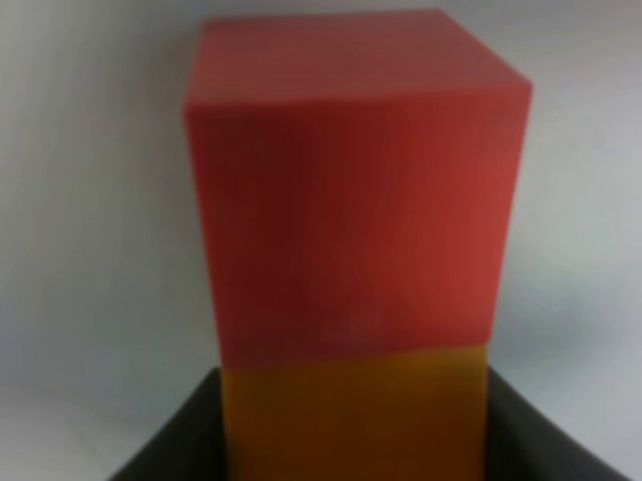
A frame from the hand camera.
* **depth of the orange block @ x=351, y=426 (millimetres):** 103
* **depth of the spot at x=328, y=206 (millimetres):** 83
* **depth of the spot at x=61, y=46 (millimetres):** 100
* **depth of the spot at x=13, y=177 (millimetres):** 111
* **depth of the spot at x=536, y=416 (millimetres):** 104
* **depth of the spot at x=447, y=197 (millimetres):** 86
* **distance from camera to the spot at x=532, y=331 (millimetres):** 148
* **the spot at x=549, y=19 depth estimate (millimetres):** 107
